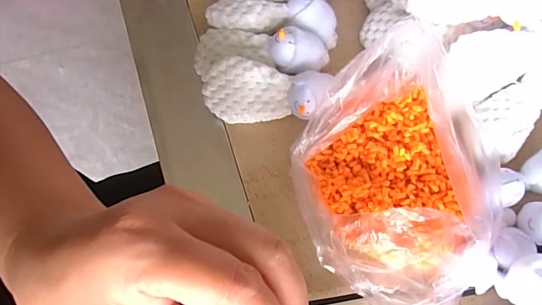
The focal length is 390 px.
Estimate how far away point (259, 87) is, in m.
0.248
